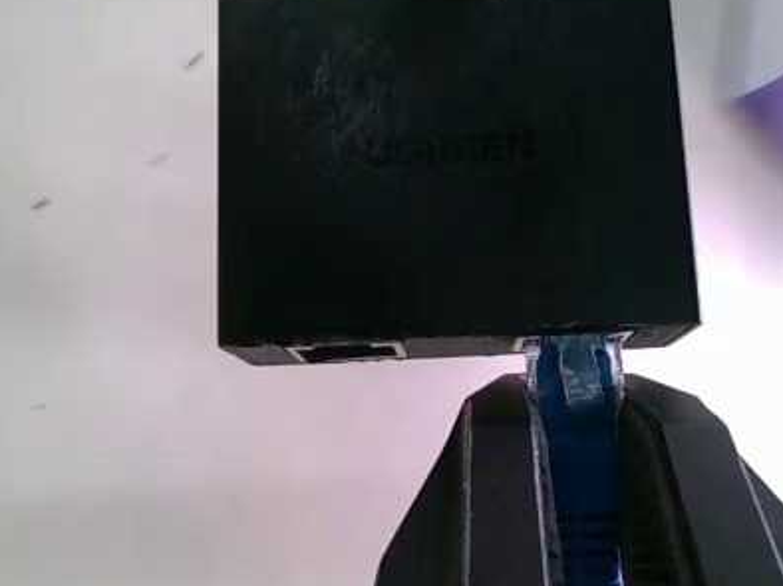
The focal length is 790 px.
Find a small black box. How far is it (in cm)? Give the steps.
Location: (454, 157)
Endpoints: (219, 178), (682, 156)
Span in the image = √((682 - 219)² + (178 - 156)²) = 464 px
Real span ≈ 5.3 cm
Depth = focal length · real span / span in the image = 790 · 5.3 / 464 = 9.0 cm
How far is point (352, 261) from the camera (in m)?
0.089
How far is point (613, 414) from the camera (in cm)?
9.0
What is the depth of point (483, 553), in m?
0.066
